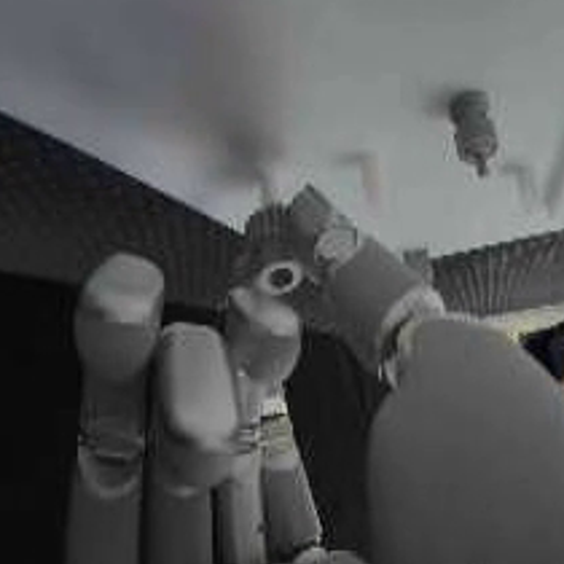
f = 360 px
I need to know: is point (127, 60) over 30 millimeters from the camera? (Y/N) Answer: Y
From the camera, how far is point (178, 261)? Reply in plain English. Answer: In camera coordinates, point (178, 261) has a depth of 219 millimeters.
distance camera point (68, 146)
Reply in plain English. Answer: Relative to the camera, point (68, 146) sits at a depth of 111 millimeters.
